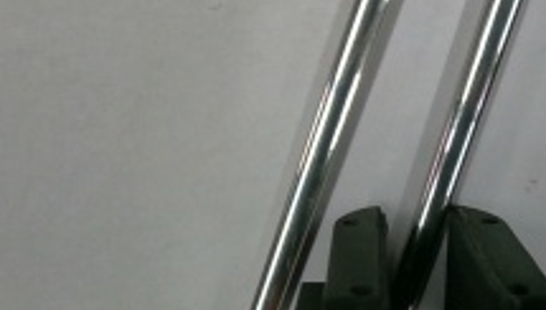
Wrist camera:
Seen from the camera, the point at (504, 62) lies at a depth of 10.2 centimeters.
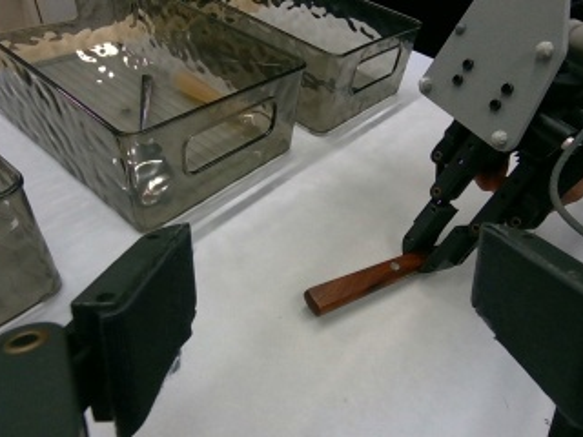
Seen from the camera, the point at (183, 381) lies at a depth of 19.6 centimeters.
